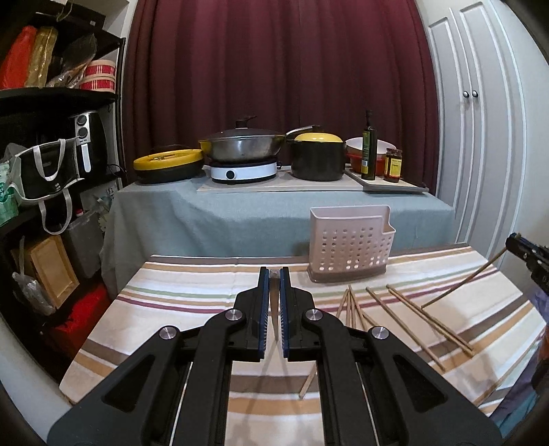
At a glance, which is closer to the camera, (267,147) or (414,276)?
(414,276)

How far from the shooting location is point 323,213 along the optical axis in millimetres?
433

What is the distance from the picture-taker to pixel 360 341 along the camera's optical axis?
0.061 meters

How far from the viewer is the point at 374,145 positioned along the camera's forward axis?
686 millimetres

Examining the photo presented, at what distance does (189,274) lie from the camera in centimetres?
46.2

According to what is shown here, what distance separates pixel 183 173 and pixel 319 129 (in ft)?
1.753

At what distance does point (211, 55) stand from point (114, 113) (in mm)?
597

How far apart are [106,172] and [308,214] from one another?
924 millimetres

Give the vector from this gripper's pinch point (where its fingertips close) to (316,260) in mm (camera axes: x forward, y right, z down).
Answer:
(287, 85, 44)

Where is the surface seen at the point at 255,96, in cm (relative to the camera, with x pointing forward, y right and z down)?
(95.7, -9.9, -65.0)

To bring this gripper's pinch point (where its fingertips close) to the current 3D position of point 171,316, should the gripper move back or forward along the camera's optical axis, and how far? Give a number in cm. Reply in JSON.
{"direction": "forward", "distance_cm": 20.1}

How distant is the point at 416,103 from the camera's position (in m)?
0.788

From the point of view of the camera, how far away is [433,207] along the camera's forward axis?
0.611 m

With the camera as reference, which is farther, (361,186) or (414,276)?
(361,186)

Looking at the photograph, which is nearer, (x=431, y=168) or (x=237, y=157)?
(x=237, y=157)

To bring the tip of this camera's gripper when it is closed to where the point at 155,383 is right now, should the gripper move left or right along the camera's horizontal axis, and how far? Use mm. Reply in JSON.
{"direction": "left", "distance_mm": 31}

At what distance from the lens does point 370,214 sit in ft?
1.450

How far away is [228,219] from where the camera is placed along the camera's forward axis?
0.620 meters

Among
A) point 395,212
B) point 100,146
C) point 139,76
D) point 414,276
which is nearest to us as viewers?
point 414,276

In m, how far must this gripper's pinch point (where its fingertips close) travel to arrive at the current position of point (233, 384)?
0.213

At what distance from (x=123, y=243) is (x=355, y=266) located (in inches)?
29.35

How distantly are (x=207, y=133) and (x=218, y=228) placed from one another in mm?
656

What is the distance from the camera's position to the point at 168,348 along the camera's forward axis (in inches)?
1.97

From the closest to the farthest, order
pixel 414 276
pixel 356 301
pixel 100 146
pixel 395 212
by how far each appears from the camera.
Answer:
pixel 356 301
pixel 414 276
pixel 395 212
pixel 100 146

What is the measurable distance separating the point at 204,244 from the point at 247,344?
24.53 inches

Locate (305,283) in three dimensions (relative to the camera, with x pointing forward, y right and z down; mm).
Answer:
(431, 64, 132)

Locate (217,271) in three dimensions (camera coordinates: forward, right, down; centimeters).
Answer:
(47.7, -13.7, 11.8)
